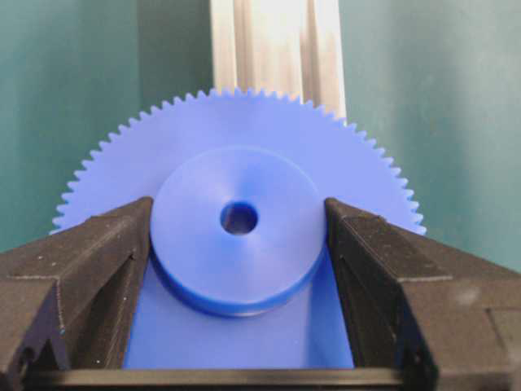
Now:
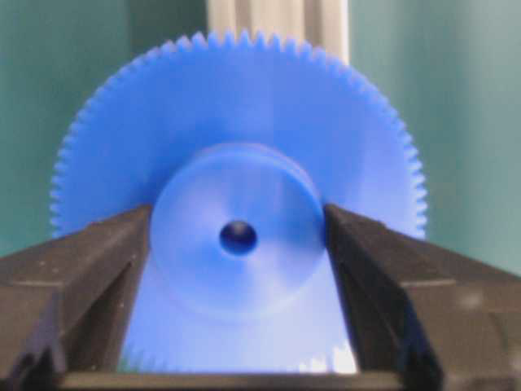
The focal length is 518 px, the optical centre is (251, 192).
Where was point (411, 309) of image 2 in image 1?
on the gripper
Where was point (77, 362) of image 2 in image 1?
on the gripper
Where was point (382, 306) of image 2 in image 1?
on the gripper
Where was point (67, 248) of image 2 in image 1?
on the gripper
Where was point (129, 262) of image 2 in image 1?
on the gripper
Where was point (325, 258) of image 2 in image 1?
moved
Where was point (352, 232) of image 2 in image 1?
on the gripper
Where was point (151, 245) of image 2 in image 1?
moved
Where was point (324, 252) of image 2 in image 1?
moved
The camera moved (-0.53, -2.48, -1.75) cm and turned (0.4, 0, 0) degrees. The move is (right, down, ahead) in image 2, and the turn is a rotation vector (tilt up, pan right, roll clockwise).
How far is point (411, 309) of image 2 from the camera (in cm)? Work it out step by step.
In image 1: it moves with the camera, so can't triangulate
Depth: about 9.0 cm
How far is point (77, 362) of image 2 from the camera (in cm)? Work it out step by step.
In image 1: it moves with the camera, so can't triangulate
Depth: about 12.2 cm
